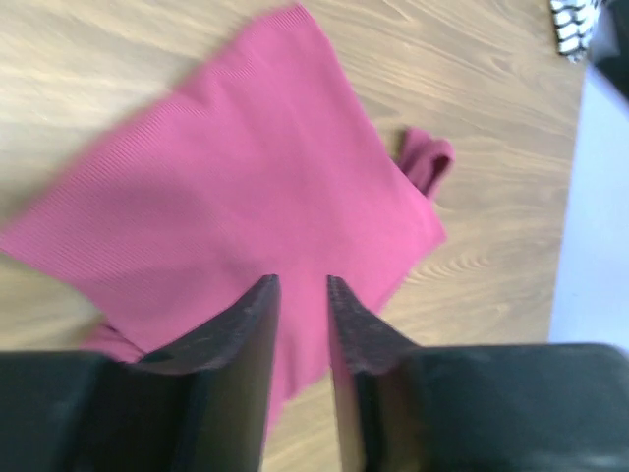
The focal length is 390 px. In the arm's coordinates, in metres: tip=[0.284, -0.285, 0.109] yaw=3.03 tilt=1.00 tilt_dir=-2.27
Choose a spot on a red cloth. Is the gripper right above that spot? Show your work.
Red cloth: pixel (258, 172)
Spot straight below the gripper: (203, 257)
Offset right in the image ≈ 0.035 m
Offset up in the image ≈ 0.048 m
Image right, in the arm's axes = (cos(yaw), sin(yaw)) = (cos(3.03), sin(3.03)) = (-0.994, 0.111)
Image up, in the arm's axes = (-sin(yaw), cos(yaw)) = (-0.111, -0.994)
Move = offset right · image right + offset up · image up = 0.035 · (-0.994, 0.111) + 0.048 · (-0.111, -0.994) = (-0.040, -0.044) m
Target = tip + move = (0.284, -0.285) + (-0.040, -0.044) = (0.244, -0.329) m
Length of the move = √((-0.040)² + (-0.044)²) = 0.059 m
Lined up (within 0.02 m)? 0.059 ≥ 0.02, so no
